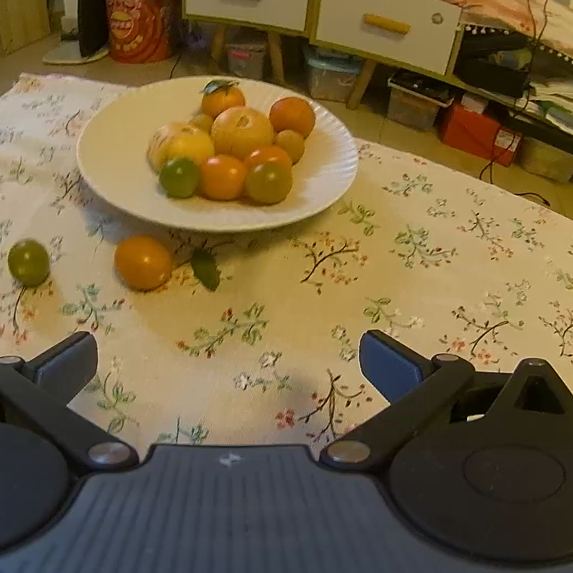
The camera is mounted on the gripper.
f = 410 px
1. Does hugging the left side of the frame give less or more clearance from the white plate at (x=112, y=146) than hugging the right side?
Less.
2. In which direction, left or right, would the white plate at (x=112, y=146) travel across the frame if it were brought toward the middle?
Right.
